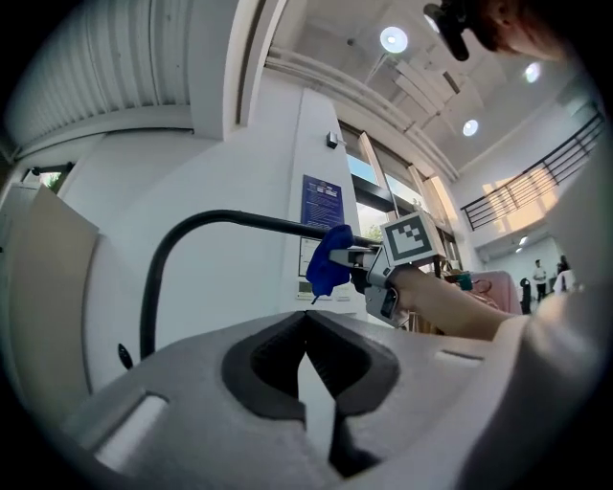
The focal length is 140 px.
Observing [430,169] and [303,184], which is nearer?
[303,184]

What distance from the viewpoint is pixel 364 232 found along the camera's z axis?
1.58m

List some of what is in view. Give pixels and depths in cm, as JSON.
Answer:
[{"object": "cloth", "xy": [329, 268], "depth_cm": 27.4}, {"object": "pole", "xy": [238, 221], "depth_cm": 23.7}]

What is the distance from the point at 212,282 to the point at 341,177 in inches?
42.89

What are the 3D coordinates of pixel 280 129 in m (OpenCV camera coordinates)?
(-0.224, -0.968, 1.037)

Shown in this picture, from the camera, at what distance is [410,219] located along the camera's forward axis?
167 mm

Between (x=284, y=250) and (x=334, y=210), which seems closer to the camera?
(x=284, y=250)

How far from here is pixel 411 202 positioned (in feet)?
6.52

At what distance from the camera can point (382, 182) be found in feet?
6.16

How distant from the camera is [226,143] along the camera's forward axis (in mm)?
801

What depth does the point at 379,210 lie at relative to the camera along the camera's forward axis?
5.881 ft

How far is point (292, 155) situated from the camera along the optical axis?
96.6 cm

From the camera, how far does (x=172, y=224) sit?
0.55 m

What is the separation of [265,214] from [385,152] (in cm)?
355.8

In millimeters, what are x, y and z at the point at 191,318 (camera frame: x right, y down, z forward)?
(-475, 310, 463)

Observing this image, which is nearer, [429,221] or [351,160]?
[429,221]

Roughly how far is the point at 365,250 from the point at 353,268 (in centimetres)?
4.9

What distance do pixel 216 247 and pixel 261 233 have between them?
21.8cm
